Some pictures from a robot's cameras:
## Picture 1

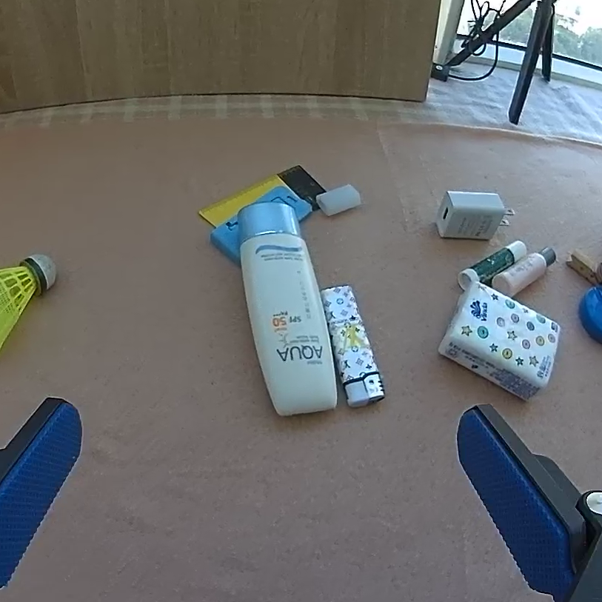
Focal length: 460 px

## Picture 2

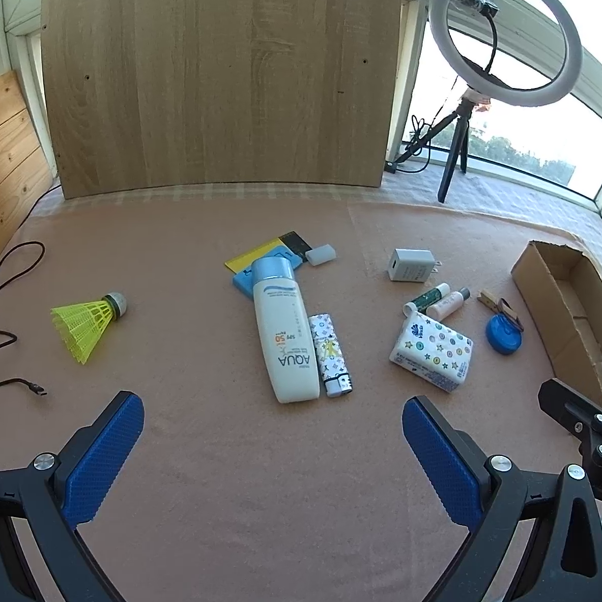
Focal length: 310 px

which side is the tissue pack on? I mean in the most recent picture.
Right.

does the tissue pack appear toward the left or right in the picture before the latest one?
Right.

